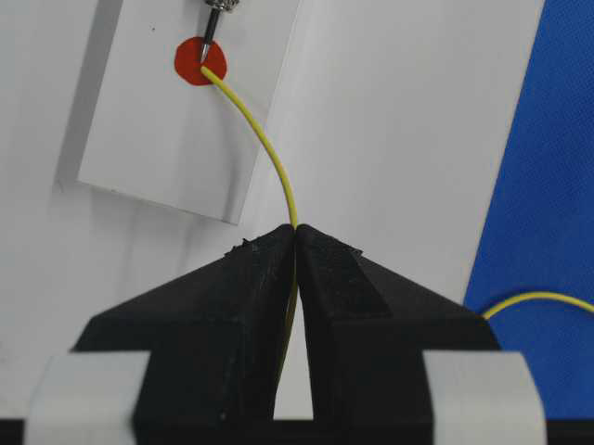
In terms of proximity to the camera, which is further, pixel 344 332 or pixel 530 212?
pixel 530 212

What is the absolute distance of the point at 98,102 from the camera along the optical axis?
0.188m

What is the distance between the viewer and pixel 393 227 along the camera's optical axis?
0.221 m

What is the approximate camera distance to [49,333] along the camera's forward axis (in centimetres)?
21.0

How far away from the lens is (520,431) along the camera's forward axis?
0.062 meters

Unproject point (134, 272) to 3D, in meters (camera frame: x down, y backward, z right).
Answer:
(0.019, -0.211, -0.055)

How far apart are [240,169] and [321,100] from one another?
0.143ft

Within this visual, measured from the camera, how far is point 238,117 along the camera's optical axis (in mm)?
192

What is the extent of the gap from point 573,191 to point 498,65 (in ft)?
0.192

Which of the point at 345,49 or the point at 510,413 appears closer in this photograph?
the point at 510,413

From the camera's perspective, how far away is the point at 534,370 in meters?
0.242

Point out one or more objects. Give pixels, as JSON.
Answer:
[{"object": "solder", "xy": [268, 146]}]

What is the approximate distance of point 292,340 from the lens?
224mm

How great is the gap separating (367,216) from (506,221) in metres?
0.057

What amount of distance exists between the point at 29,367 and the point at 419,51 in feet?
0.596

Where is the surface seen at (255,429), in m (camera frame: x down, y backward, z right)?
(0.026, -0.071, -0.004)

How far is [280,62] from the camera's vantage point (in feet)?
0.626

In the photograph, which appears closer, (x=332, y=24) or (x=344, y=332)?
(x=344, y=332)
